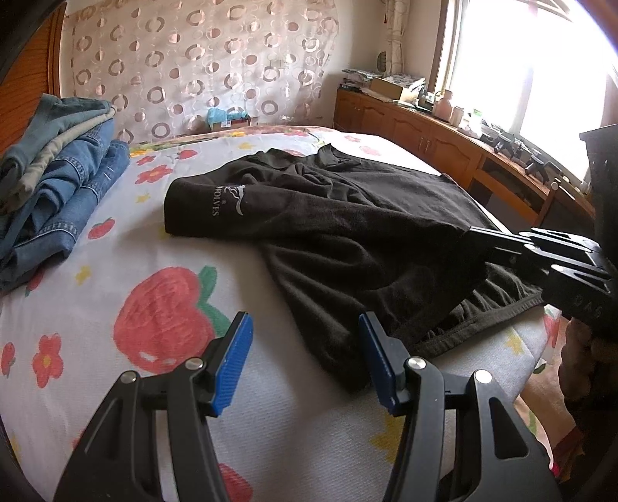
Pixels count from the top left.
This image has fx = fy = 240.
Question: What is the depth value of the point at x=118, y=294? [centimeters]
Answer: 12.7 centimeters.

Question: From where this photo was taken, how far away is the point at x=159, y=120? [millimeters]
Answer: 1387 millimeters.

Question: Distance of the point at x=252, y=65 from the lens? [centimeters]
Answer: 139.4 centimeters.

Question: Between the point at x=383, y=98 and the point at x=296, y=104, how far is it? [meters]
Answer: 0.756 meters.

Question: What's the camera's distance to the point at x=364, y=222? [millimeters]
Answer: 159 millimeters.

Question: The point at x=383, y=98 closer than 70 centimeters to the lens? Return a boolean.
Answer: False

